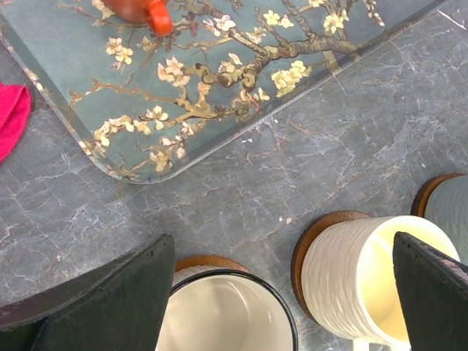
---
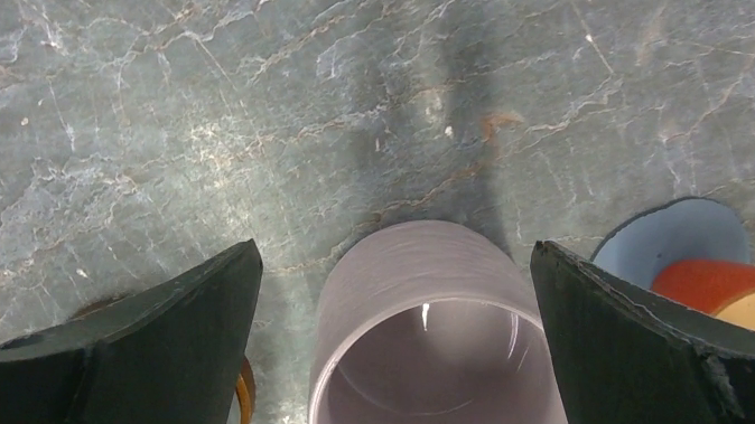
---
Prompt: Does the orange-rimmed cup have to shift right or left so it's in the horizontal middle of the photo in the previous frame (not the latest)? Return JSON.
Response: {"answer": "right"}

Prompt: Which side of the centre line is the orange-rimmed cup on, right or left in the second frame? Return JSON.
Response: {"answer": "right"}

